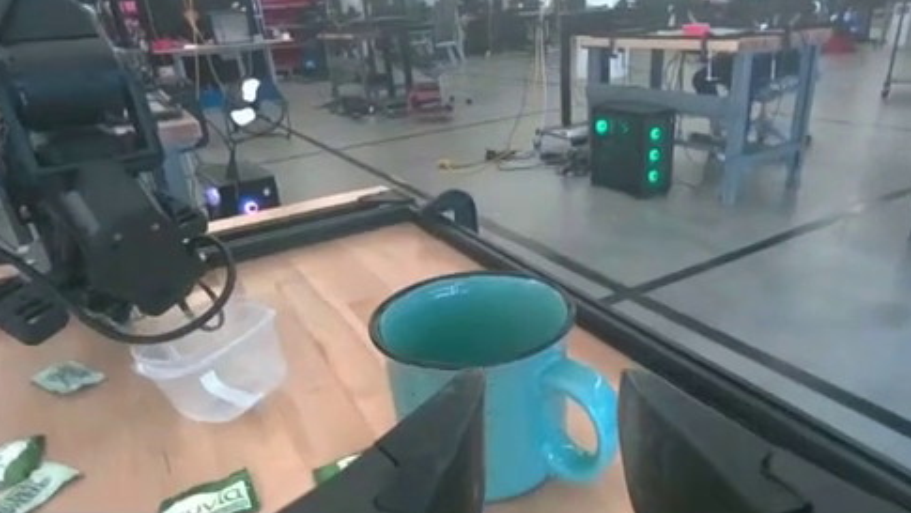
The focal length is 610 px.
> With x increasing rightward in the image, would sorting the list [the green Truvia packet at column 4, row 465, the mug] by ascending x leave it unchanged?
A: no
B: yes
B
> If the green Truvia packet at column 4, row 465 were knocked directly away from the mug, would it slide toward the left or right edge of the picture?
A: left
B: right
A
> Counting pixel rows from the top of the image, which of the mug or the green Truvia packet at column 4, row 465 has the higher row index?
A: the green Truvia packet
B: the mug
A
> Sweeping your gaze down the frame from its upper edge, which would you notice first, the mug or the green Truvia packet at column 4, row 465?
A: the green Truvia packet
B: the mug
B
